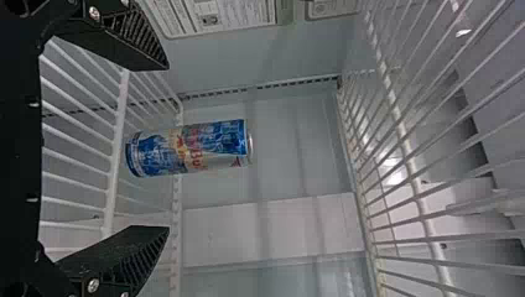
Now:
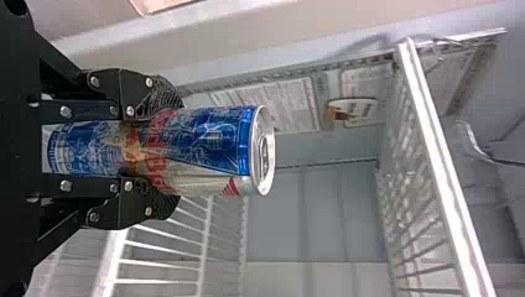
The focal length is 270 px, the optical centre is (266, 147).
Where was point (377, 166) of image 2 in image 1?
[338, 85]
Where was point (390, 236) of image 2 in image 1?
[356, 163]
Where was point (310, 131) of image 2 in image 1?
[262, 26]
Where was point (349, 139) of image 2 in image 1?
[311, 42]
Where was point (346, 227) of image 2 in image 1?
[304, 158]
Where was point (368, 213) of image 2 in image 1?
[328, 141]
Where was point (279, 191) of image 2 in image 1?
hidden
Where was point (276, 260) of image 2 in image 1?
[222, 204]
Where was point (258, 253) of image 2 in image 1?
[200, 198]
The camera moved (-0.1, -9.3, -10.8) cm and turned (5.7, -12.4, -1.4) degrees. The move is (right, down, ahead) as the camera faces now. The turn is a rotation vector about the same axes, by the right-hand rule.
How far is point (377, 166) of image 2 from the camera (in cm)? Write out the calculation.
Match in image 1: (338, 85)
Lens distortion: small
Without the rotation = (338, 85) rotated by (-5.7, 12.4, 1.4) degrees = (405, 111)
Disparity in y = 111 − 166 = -55 px
Pixels from centre = 111 − 147 = -36 px
Depth = (focal length × move down − pixels from centre × move ahead) ÷ disparity = (270 × (-9.3) − (-36) × (-10.8)) ÷ (-55) = (-2511 − 388.8) ÷ (-55) = -2899.8 ÷ (-55) = 52.7 cm
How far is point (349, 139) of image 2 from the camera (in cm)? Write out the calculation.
Match in image 1: (311, 42)
Lens distortion: small
Without the rotation = (311, 42) rotated by (-5.7, 12.4, 1.4) degrees = (374, 68)
Disparity in y = 68 − 139 = -71 px
Pixels from centre = 68 − 147 = -79 px
Depth = (focal length × move down − pixels from centre × move ahead) ÷ disparity = (270 × (-9.3) − (-79) × (-10.8)) ÷ (-71) = (-2511 − 853.2) ÷ (-71) = -3364.2 ÷ (-71) = 47.4 cm
